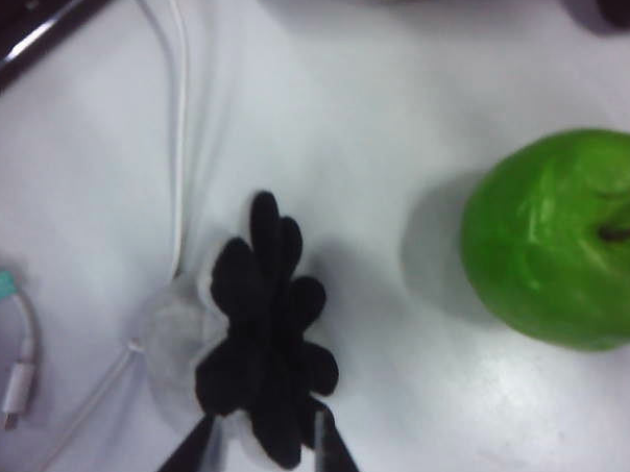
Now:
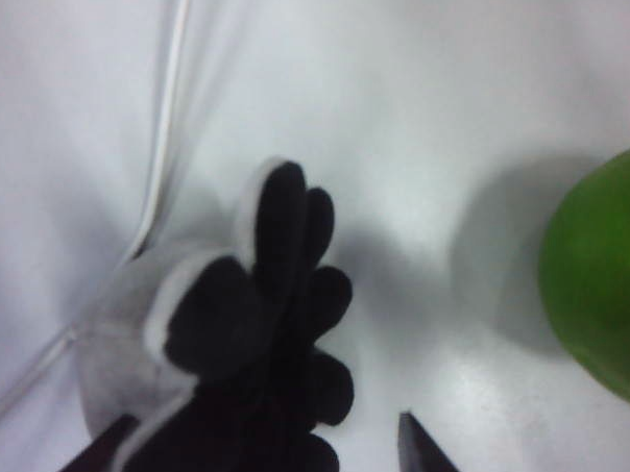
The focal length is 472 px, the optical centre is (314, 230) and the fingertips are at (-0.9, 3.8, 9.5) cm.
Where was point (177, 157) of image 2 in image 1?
[192, 210]
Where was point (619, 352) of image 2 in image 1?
[507, 299]
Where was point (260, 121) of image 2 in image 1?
[247, 174]
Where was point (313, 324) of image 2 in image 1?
[300, 318]
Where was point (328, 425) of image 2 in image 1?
[320, 395]
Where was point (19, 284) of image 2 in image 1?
[92, 320]
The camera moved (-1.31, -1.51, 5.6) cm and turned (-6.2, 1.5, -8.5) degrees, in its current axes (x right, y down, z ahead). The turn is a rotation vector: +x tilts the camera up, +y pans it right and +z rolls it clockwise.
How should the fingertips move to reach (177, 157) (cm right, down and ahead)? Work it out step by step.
Match in image 1: (192, 210)
Lens distortion: small, but the parallax is too slight for a reliable depth
Depth ≈ 14.6 cm
Right of the camera = (x - centre x) × depth / focal length = (177 - 314) × 14.6 / 472 = -4.2 cm
Down from the camera = (y - centre y) × depth / focal length = (157 - 230) × 14.6 / 472 = -2.3 cm
Offset = (right, down, depth) - fingertips = (-4.2, -2.3, 14.6) - (-0.9, 3.8, 9.5) = (-3.3, -6.1, 5.1) cm
Between the fingers? no
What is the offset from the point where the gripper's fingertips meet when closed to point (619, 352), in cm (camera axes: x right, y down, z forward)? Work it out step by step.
Match in image 1: (507, 299)
Lens distortion: small
Corrected for the turn = (507, 299) rotated by (6.2, -1.5, 8.5) degrees = (482, 273)
Shift in x = 482 - 619 = -137 px
Pixels from centre = 482 - 314 = 168 px
Depth = (focal length × move right - pixels from centre × move ahead) / shift = (472 × (-1.31) - 168 × 5.6) / (-137) = (-618.32 - 940.8) / (-137) = -1559.12 / (-137) = 11.4 cm
Right of the camera = (x - centre x) × depth / focal length = (619 - 314) × 11.4 / 472 = 7.4 cm
Down from the camera = (y - centre y) × depth / focal length = (352 - 230) × 11.4 / 472 = 2.9 cm
Offset = (right, down, depth) - fingertips = (7.4, 2.9, 11.4) - (-0.9, 3.8, 9.5) = (8.3, -0.9, 1.9) cm
Between the fingers? no
